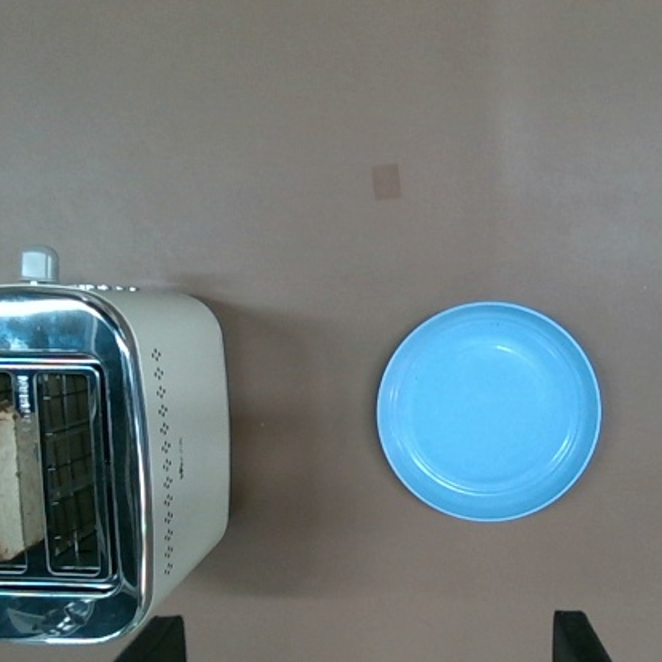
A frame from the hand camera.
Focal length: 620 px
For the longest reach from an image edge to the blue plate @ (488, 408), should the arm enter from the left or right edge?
Left
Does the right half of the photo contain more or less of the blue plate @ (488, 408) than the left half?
More
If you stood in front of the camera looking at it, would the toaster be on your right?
Yes
